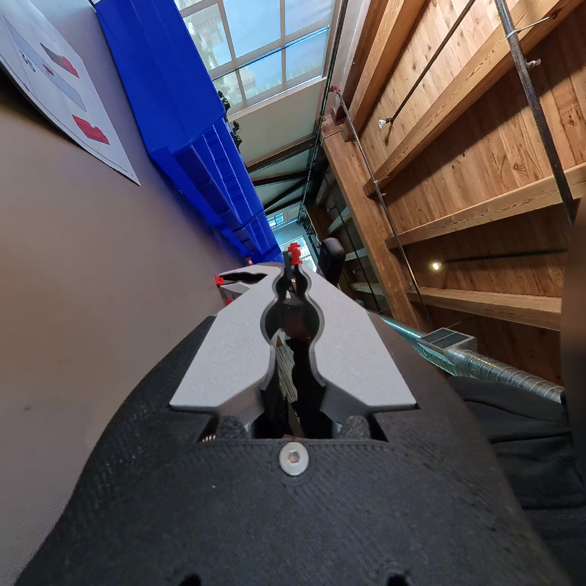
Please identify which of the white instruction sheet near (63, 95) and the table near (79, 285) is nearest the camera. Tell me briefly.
That's the table.
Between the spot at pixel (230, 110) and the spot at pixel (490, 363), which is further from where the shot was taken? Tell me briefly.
The spot at pixel (230, 110), I'd say.
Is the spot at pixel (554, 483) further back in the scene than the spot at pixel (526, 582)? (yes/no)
yes
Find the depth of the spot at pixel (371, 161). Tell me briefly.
About 485.6 cm from the camera.
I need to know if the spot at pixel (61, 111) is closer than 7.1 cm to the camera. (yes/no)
no
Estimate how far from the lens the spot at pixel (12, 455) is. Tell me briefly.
I'd estimate 7.1 cm.
